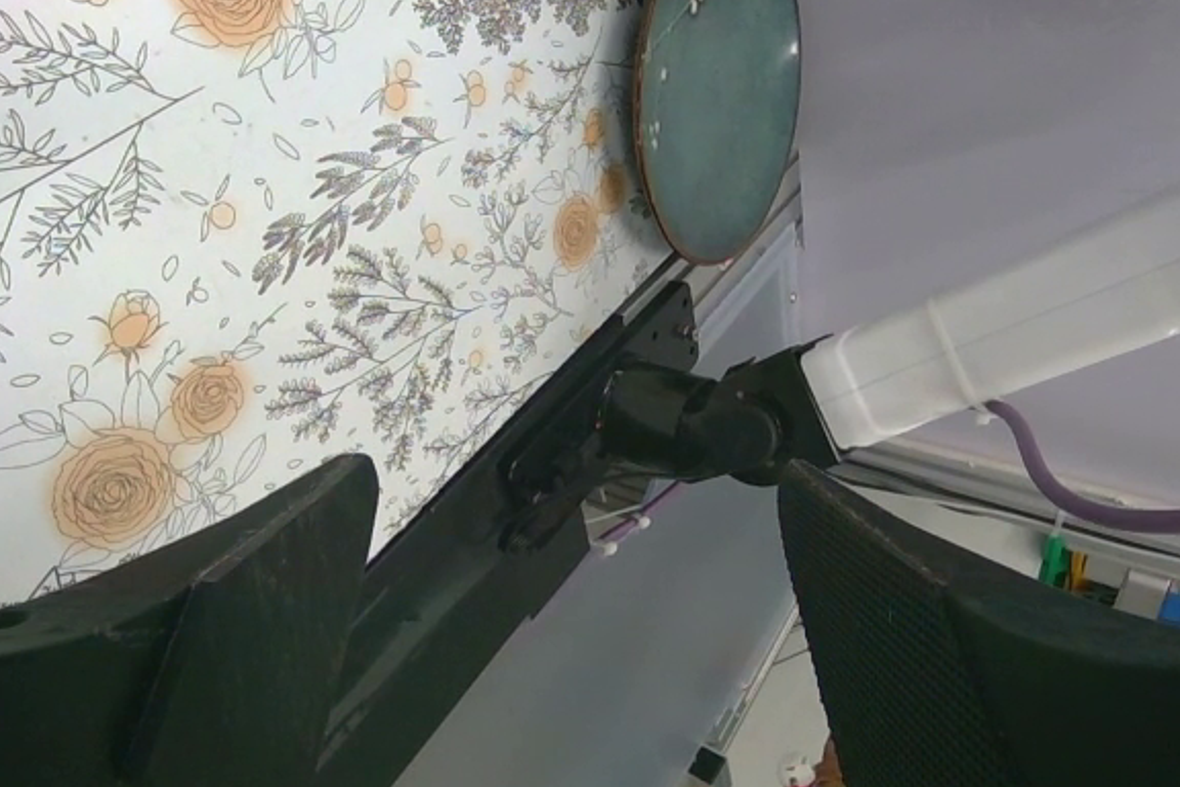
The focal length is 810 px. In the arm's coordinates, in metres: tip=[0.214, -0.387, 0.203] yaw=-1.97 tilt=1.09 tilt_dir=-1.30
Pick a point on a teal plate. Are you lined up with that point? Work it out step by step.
Teal plate: at (720, 37)
Going straight down, the gripper lands at: (84, 341)
Offset right in the image: about 0.383 m
Offset up in the image: about 0.120 m
Image right, in the arm's axes = (cos(yaw), sin(yaw)) = (cos(-1.97), sin(-1.97)) = (-0.389, -0.921)
Image up, in the arm's axes = (-sin(yaw), cos(yaw)) = (0.921, -0.389)
Move = offset right * image right + offset up * image up = 0.383 * (-0.389, -0.921) + 0.120 * (0.921, -0.389) = (-0.038, -0.399) m
Goal = tip + move = (0.214, -0.387) + (-0.038, -0.399) = (0.176, -0.786) m
Length of the move = sqrt((-0.038)^2 + (-0.399)^2) = 0.401 m
Lined up (within 0.02 m)? 0.401 >= 0.02, so no
